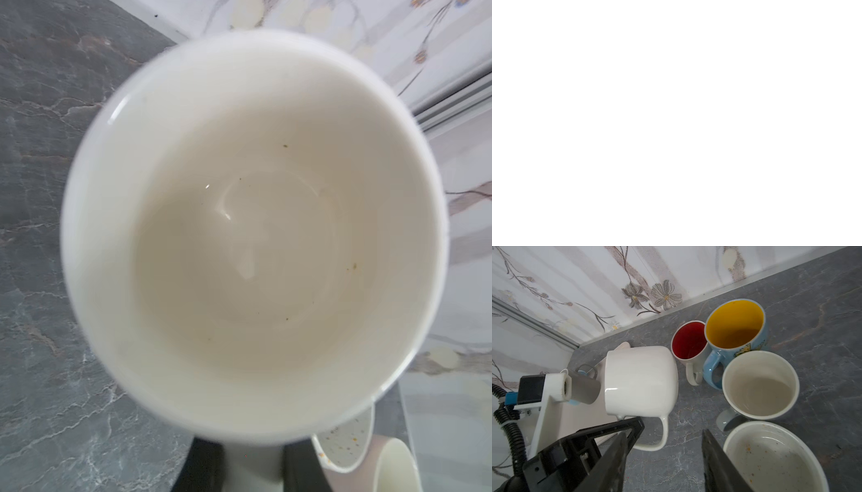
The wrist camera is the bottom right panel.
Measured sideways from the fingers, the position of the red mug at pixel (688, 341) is 2.4 inches to the right.
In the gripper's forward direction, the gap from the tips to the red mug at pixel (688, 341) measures 10.2 inches.
